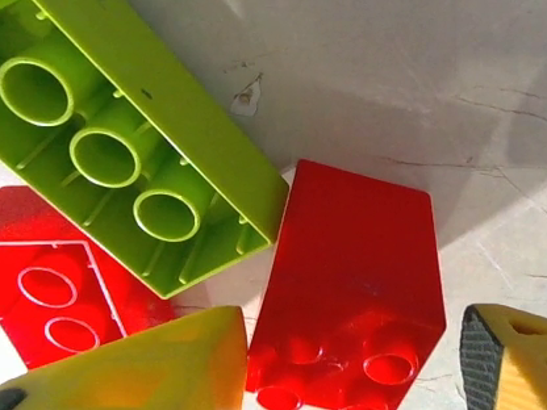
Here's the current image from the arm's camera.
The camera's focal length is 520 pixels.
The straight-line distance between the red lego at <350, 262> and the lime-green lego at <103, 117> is 5 centimetres.
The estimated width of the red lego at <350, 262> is 3 centimetres.
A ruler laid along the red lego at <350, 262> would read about 5 centimetres.
